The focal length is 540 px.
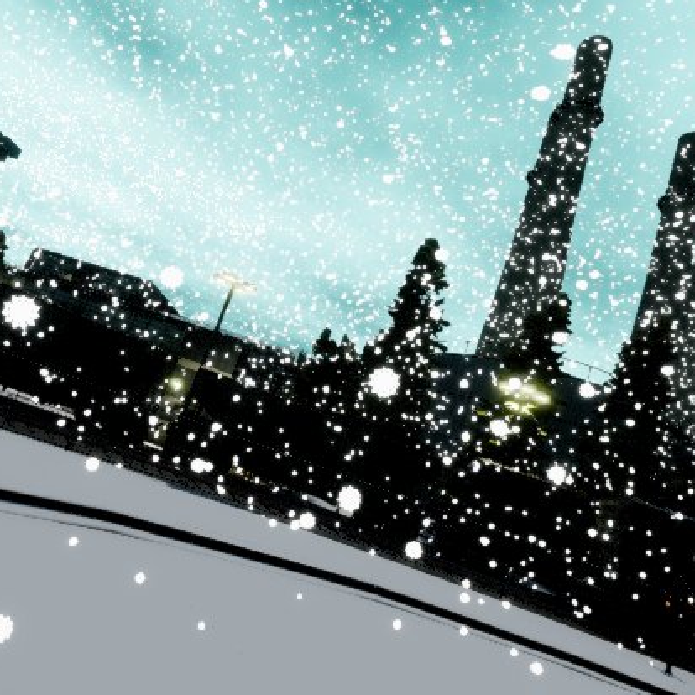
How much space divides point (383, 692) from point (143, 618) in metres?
3.15

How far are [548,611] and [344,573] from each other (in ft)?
40.3

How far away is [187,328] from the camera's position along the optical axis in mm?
33511

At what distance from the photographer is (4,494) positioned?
321 inches

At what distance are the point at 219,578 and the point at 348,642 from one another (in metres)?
2.32

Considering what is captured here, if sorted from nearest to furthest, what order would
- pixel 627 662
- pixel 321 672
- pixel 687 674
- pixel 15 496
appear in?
pixel 321 672 → pixel 15 496 → pixel 627 662 → pixel 687 674

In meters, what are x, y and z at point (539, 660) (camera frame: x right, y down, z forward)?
(4.24, 7.09, 13.25)

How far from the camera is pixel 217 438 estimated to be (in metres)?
23.4

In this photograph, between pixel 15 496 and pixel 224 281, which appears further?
pixel 224 281

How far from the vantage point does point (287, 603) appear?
30.6ft

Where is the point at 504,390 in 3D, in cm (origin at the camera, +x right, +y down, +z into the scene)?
(898, 245, 3319)

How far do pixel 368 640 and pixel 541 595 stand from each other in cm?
1939

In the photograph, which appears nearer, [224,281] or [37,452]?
[37,452]

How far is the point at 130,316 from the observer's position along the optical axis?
1346 inches

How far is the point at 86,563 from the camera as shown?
716 cm

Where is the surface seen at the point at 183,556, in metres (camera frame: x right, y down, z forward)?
(-3.00, 3.76, 9.60)

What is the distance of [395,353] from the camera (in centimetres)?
3771

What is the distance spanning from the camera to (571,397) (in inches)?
1491

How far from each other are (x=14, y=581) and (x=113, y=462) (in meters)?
11.6

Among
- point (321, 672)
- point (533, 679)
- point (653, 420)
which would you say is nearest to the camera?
point (321, 672)

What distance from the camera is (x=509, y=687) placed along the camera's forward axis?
9.82 metres

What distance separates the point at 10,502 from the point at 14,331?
44.4 feet

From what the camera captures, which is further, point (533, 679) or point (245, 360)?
point (245, 360)
